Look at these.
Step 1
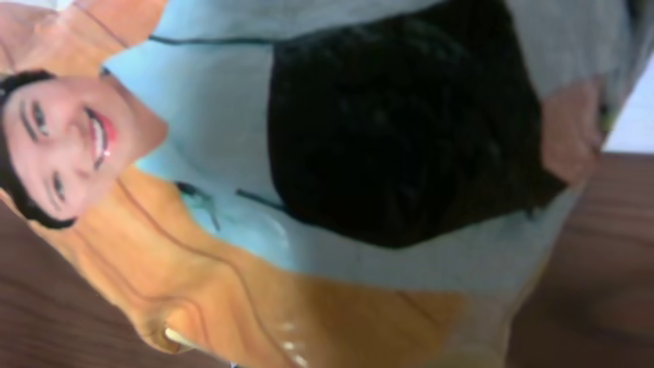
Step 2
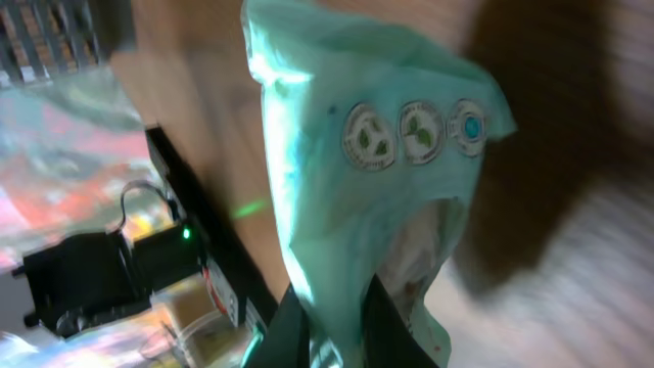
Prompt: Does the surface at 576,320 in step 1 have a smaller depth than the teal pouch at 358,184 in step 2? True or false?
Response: False

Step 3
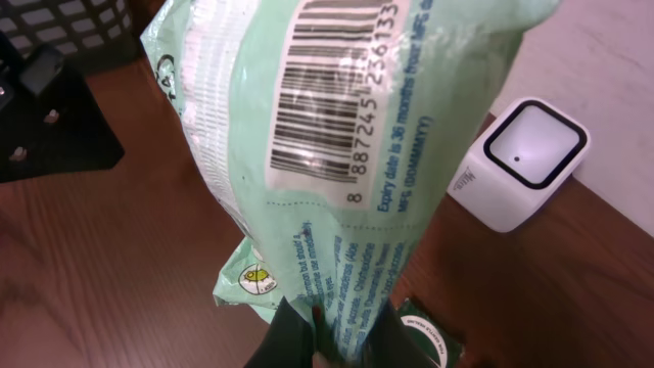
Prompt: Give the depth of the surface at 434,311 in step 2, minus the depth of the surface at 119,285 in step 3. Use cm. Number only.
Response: -17.2

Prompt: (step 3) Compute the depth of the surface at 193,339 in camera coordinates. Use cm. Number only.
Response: 29.7

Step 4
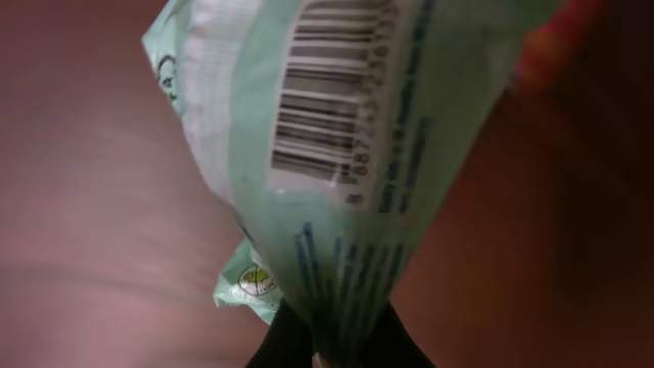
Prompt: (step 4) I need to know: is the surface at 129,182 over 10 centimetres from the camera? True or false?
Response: True

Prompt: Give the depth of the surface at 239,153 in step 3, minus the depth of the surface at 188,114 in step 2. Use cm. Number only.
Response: -27.2

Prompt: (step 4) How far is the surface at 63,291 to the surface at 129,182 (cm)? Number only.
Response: 6.9

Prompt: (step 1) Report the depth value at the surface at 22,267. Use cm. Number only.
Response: 26.4

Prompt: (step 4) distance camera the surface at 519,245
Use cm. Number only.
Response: 20.9

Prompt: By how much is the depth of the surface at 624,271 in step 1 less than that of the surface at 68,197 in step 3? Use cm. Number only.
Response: 15.8

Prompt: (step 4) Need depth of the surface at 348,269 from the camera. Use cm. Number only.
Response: 6.3

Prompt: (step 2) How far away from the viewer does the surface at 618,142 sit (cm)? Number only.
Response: 7.7

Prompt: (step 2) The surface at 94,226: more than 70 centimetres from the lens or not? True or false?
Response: True

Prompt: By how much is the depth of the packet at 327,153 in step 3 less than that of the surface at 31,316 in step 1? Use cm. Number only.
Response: 19.2

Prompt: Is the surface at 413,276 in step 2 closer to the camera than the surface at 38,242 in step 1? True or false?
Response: True

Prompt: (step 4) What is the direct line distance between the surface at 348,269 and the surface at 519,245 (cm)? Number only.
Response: 19.1

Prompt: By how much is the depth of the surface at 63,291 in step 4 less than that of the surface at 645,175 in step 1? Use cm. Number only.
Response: 5.4

